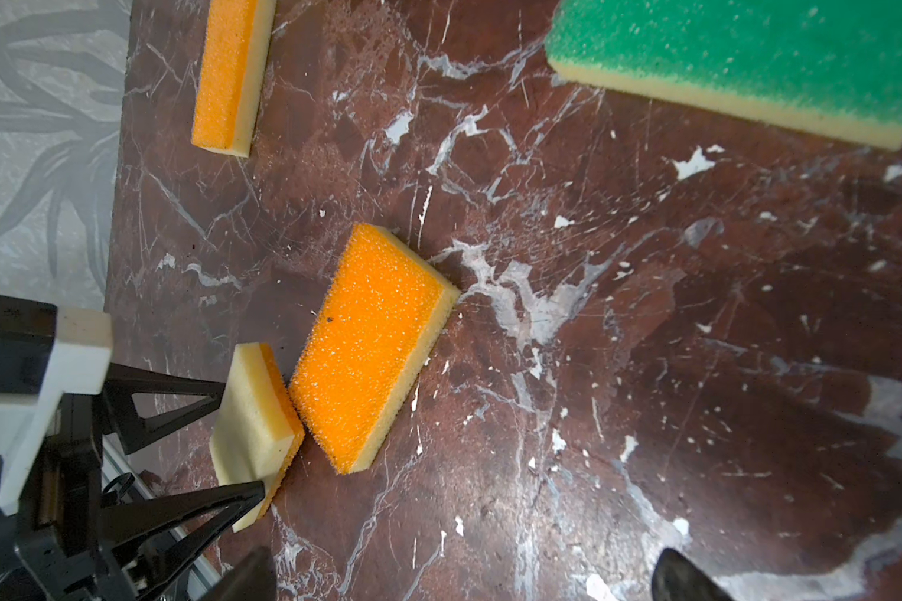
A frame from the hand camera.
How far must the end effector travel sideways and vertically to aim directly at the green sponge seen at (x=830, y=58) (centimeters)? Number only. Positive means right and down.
[10.0, -10.3]

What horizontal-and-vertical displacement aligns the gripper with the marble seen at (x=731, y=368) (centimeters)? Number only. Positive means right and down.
[9.1, -1.9]

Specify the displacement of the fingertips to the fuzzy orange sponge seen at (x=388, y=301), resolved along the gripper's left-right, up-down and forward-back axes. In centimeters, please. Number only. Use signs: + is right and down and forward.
[-3.8, -1.2, 12.8]

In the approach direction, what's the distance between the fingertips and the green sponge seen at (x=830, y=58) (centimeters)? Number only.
6.7

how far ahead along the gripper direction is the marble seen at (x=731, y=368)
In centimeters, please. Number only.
5.5

